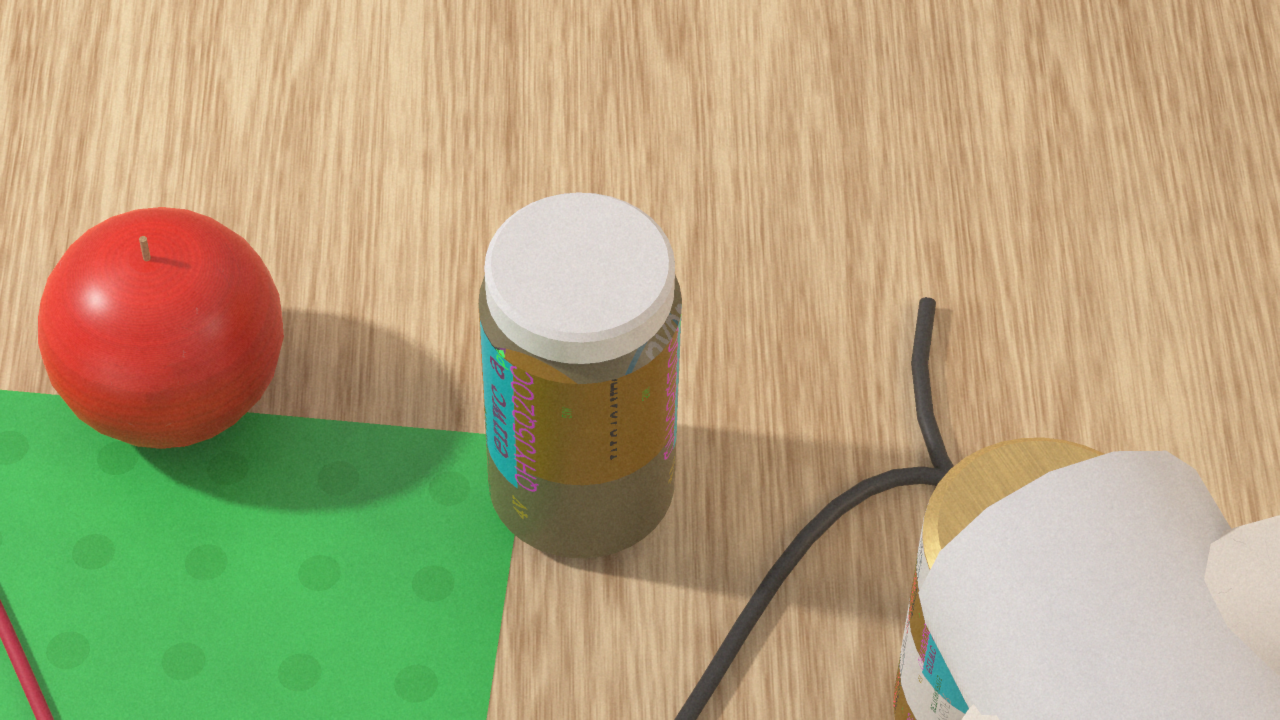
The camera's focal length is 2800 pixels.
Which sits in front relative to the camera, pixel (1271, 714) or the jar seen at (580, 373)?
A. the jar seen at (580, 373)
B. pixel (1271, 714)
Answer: B. pixel (1271, 714)
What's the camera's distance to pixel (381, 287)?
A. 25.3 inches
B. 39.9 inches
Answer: B. 39.9 inches
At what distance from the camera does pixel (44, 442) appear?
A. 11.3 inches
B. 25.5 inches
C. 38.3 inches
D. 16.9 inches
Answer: C. 38.3 inches
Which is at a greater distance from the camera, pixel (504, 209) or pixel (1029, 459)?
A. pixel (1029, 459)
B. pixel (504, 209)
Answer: B. pixel (504, 209)
